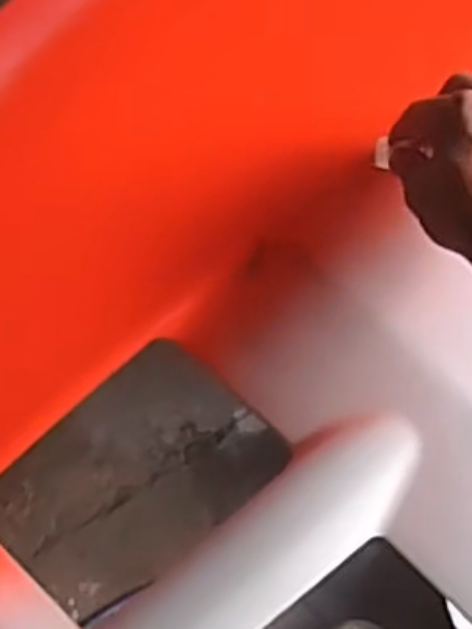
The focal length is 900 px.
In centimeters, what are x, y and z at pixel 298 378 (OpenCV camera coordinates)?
(4.1, 4.2, 59.4)

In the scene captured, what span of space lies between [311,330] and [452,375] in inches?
3.70

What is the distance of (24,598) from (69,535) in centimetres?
73.1

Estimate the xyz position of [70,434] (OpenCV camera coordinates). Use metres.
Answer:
(-0.242, 0.176, 1.310)

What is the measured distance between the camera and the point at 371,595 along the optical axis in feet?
4.008

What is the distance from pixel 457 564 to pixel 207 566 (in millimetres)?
157

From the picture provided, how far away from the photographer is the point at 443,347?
1.881 ft

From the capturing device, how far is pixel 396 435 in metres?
0.561

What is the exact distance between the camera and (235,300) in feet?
1.983

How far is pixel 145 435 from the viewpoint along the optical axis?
1.323 m

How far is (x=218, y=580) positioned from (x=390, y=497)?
0.406 ft

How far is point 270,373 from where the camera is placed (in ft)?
1.957

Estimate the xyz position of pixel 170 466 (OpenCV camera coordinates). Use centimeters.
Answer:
(-9.8, 22.4, 132.2)

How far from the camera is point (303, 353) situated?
596 millimetres

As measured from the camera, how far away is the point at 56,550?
1294 millimetres

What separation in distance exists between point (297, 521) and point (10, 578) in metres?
0.195

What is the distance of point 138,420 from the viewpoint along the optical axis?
132.3cm

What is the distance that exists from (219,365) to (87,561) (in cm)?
79.9
